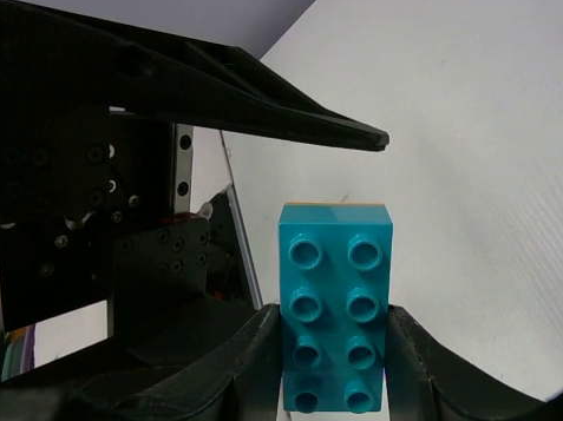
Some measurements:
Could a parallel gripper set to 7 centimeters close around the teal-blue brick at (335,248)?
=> Yes.
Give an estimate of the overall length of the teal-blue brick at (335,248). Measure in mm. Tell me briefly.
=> The span of the teal-blue brick at (335,248) along its longest direction is 64 millimeters.
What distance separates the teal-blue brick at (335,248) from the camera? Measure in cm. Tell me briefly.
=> Relative to the camera, the teal-blue brick at (335,248) sits at a depth of 12.9 centimeters.
